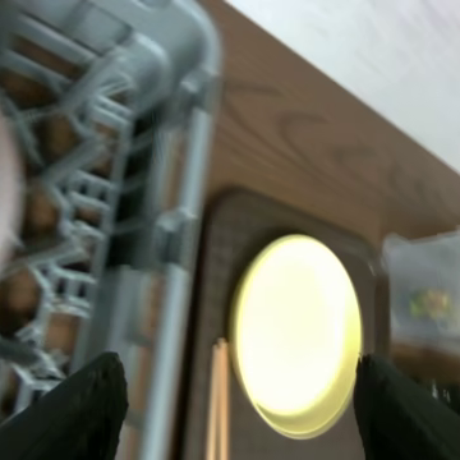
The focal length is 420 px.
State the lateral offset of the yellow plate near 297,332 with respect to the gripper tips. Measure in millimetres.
Right by 62 mm
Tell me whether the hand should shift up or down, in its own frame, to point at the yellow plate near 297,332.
Down
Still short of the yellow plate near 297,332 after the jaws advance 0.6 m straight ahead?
No
